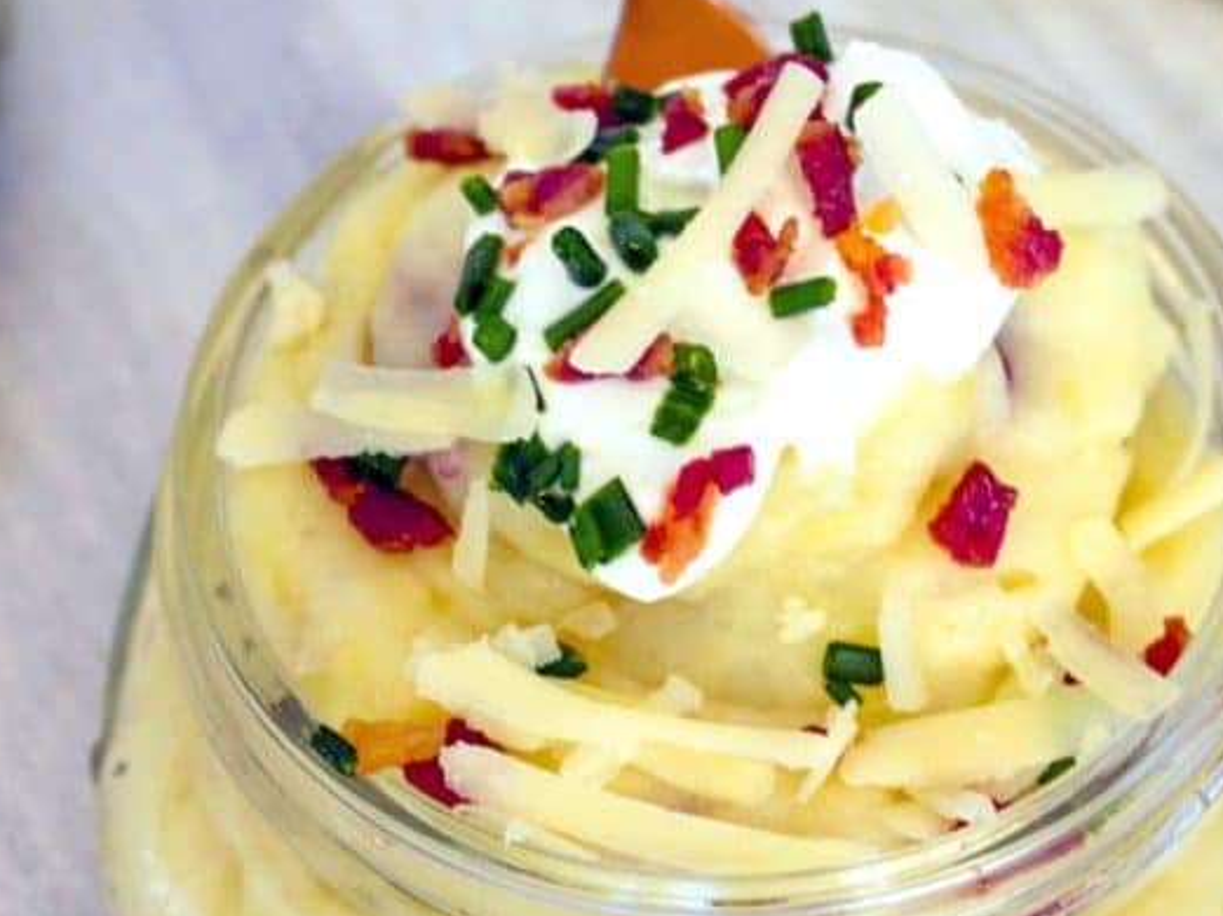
Operator: the bacon bit at (x=383, y=510) further from lens than the surface at (x=17, y=644)
Answer in JSON.
Robot: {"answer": false}
Operator: The surface at (x=24, y=527) is it farther from camera than the jar lip at (x=869, y=879)? Answer in JSON.
Robot: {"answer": true}
Operator: Need depth of the surface at (x=944, y=261) from the camera. I need it in centimeters. Answer in JSON.
Robot: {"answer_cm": 29.7}
